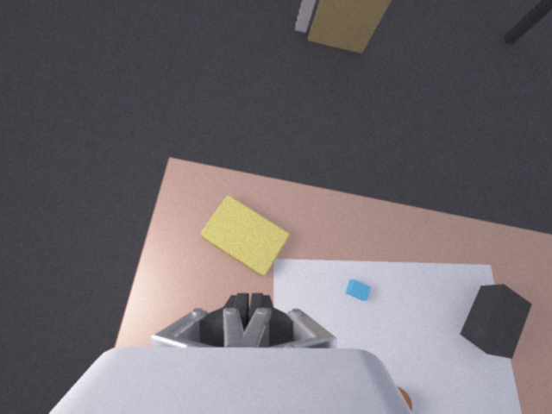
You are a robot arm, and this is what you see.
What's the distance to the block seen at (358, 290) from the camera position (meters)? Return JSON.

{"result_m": 0.5}

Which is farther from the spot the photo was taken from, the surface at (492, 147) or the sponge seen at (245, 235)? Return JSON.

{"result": "surface at (492, 147)"}

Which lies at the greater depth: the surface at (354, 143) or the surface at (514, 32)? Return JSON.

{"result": "surface at (514, 32)"}

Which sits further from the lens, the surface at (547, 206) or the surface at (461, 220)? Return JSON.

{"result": "surface at (547, 206)"}

